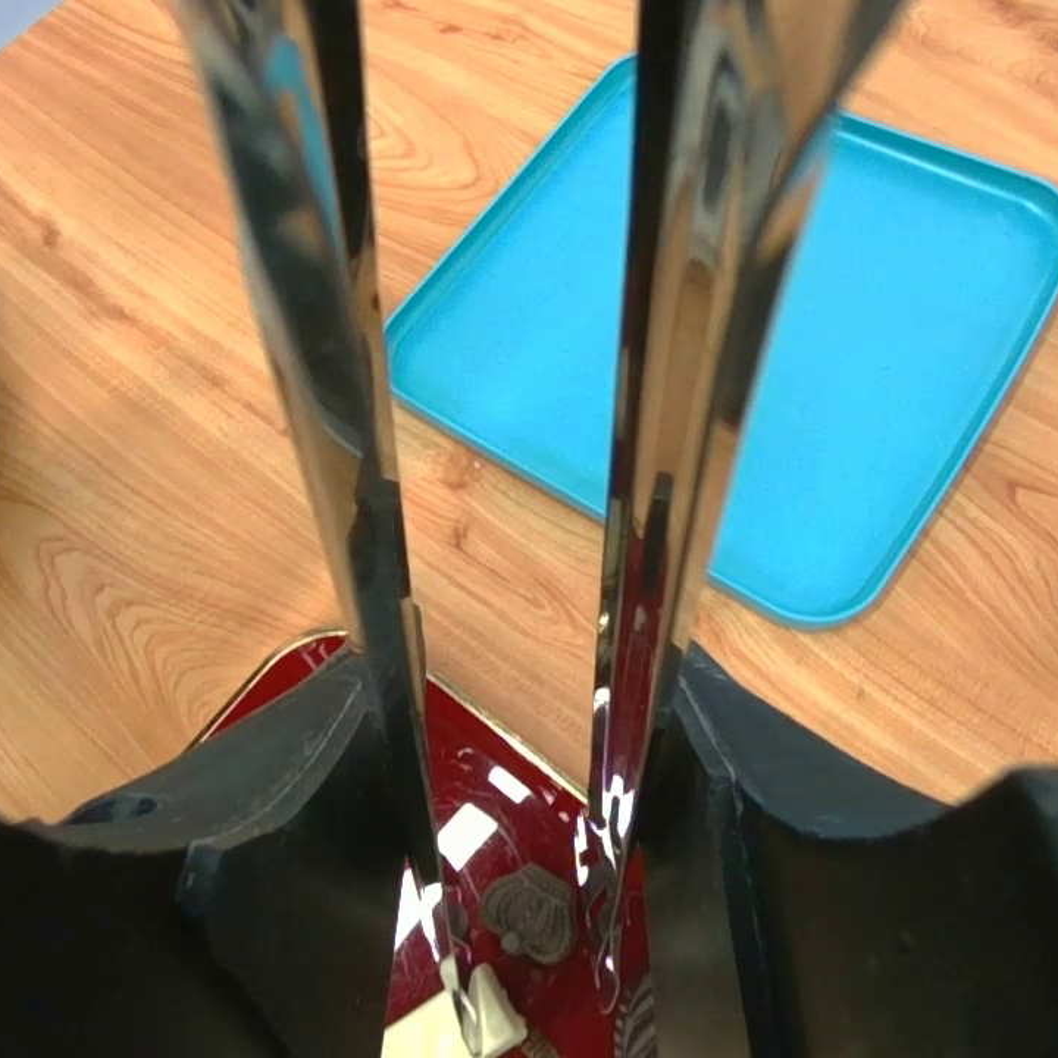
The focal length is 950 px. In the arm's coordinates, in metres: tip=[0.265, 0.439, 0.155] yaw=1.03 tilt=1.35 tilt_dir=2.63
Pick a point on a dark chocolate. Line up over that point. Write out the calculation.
Dark chocolate: pixel (532, 908)
Going straight down, the gripper lands at: (576, 796)
Gap right in the picture ≈ -0.012 m
Gap up in the picture ≈ -0.031 m
Picture right, in the arm's axes = (cos(yaw), sin(yaw)) = (cos(1.03), sin(1.03)) = (0.515, 0.857)
Picture up, in the arm's axes = (-sin(yaw), cos(yaw)) = (-0.857, 0.515)
Move = gap right · picture right + gap up · picture up = -0.012 · (0.515, 0.857) + (-0.031) · (-0.857, 0.515) = (0.020, -0.026) m
New position = tip + move = (0.265, 0.439) + (0.020, -0.026) = (0.285, 0.413) m
Length of the move = √(0.020² + (-0.026)²) = 0.033 m
Lined up before moving (within 0.02 m)? 0.033 ≥ 0.02, so no
